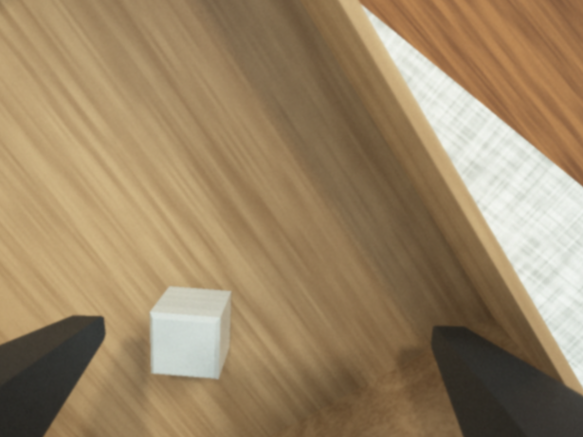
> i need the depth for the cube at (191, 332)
around 132 mm
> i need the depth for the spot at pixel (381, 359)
around 157 mm
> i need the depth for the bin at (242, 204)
around 144 mm
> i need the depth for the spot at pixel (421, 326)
around 153 mm
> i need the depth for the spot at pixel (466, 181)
around 142 mm
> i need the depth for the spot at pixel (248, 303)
around 153 mm
